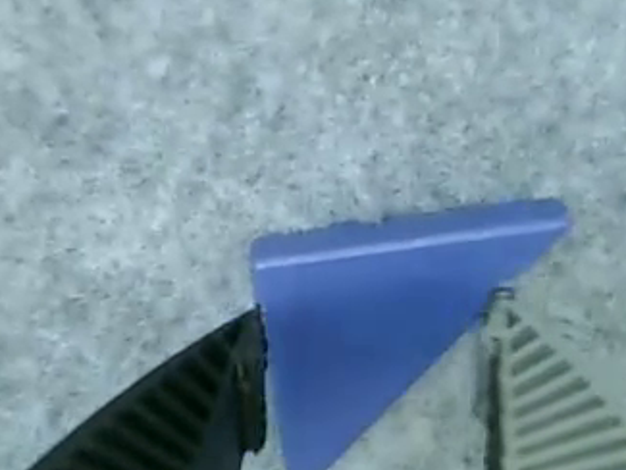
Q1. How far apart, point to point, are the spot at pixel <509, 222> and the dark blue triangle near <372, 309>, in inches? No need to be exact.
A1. 1 inch

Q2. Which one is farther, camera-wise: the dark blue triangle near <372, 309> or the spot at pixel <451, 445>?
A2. The spot at pixel <451, 445>

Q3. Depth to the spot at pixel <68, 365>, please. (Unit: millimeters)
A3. 140 millimeters

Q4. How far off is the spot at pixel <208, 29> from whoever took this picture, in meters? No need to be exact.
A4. 0.12 meters

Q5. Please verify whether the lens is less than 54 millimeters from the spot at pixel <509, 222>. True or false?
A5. False

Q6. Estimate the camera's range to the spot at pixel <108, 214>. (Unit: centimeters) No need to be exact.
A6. 13 centimeters

